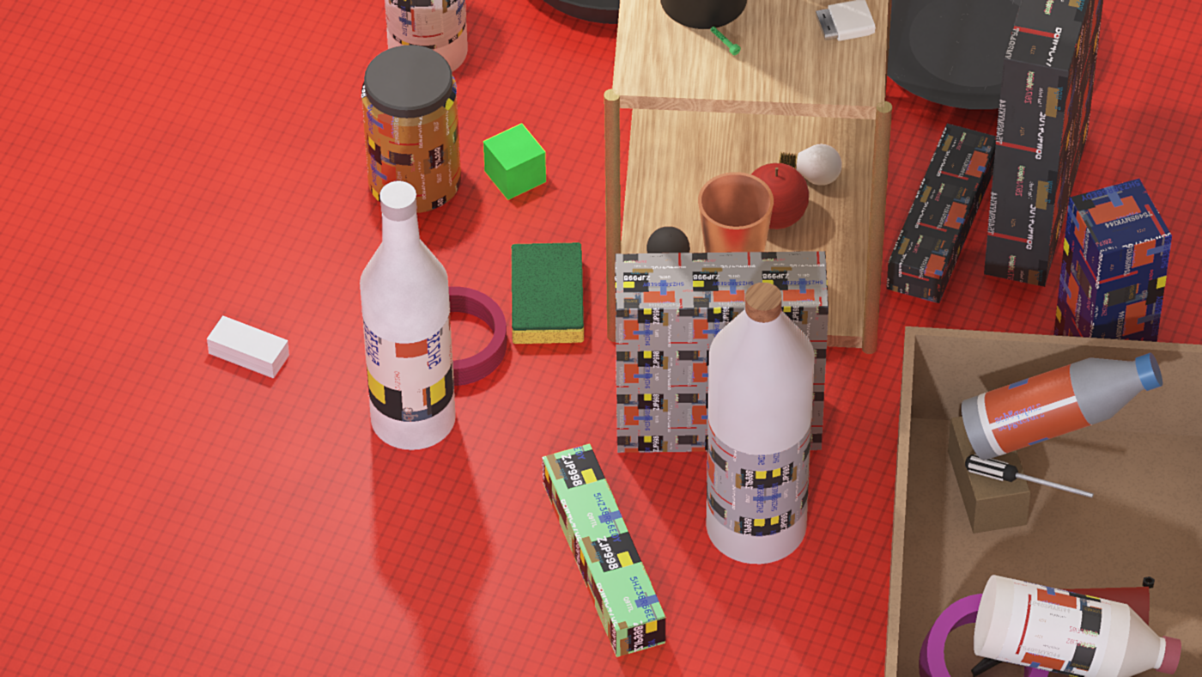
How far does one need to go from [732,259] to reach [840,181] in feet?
1.075

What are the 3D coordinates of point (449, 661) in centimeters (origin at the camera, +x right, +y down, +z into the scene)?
(-13.0, 27.6, 372.8)

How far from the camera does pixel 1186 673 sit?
146.07 inches

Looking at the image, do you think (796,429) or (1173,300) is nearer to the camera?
(796,429)

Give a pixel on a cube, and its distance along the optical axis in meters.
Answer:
(514, 161), 4.031 meters

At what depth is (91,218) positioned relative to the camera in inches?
159.35

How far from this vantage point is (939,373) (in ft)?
12.582

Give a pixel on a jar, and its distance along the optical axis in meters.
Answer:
(412, 125), 3.947 meters

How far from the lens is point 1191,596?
12.340 feet

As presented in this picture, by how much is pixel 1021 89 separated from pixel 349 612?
2.421ft

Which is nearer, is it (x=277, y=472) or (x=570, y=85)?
(x=277, y=472)

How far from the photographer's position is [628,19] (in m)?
3.757

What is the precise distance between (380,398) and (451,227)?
26.4 centimetres

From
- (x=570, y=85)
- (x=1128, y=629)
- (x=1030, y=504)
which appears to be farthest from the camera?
(x=570, y=85)

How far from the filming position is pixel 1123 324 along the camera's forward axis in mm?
3839

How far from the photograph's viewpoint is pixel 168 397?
3913mm

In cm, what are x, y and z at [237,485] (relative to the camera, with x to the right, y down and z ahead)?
(-32.1, 13.0, 385.0)

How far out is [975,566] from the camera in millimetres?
3783

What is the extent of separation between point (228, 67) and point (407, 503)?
0.554 m
